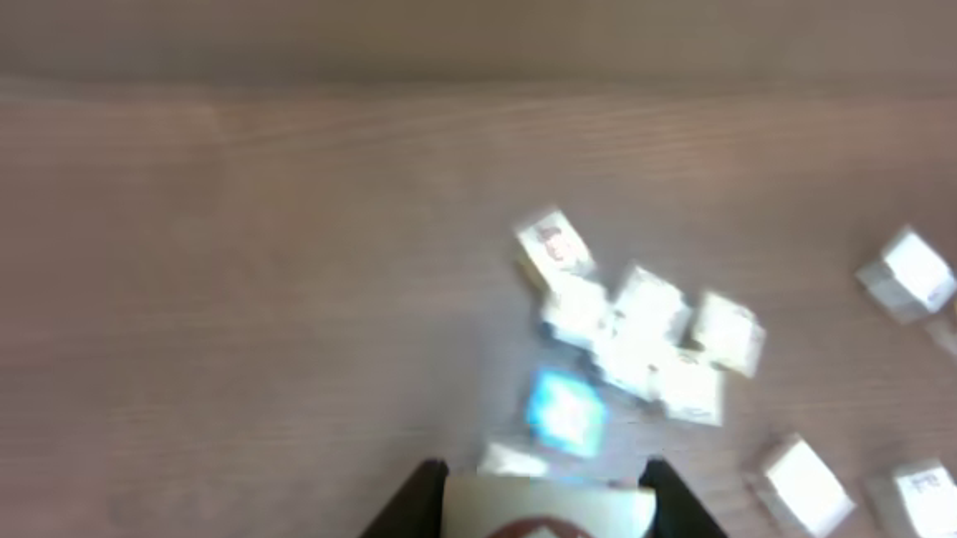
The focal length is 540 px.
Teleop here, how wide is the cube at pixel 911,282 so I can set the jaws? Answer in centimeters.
Roughly 4.8 cm.

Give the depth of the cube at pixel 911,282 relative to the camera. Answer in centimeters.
Roughly 31.1 cm.

